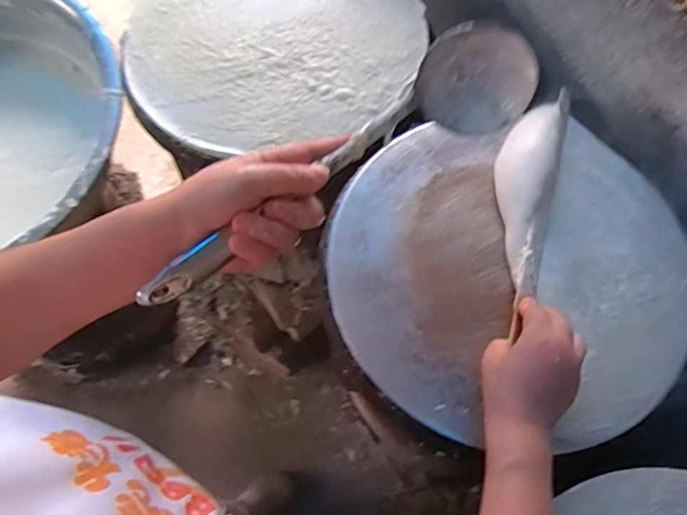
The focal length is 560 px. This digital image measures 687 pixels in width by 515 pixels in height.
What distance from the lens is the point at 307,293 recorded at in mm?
1018

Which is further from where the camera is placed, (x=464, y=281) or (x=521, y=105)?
(x=464, y=281)

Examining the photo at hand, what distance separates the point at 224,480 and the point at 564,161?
3.788 ft

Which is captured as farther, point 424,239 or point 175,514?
point 424,239

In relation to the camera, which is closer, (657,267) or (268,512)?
(657,267)

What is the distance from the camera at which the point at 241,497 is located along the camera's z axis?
51.30 inches

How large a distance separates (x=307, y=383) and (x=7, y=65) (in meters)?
0.908

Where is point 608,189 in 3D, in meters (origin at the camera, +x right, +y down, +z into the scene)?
(0.291, -0.075, 0.605)

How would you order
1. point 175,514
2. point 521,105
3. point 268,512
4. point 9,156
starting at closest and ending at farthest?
point 175,514 < point 521,105 < point 9,156 < point 268,512

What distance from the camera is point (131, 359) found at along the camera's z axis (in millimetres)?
1497

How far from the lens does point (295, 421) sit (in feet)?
4.566

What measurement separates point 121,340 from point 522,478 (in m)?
1.151

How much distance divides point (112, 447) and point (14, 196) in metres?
0.746

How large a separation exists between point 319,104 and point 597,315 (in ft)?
1.297

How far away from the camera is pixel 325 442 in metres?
1.364

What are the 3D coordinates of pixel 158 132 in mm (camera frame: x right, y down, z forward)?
(-220, -149, 694)

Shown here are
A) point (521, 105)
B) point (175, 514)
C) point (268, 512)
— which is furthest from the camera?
point (268, 512)

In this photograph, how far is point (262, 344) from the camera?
48.87 inches

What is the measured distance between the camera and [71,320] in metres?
0.393

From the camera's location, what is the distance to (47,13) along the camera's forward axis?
0.972m

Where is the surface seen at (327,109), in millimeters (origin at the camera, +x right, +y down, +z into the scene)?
(-19, -176, 682)

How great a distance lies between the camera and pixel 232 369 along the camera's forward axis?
57.66 inches

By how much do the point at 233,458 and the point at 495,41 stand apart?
124.6cm
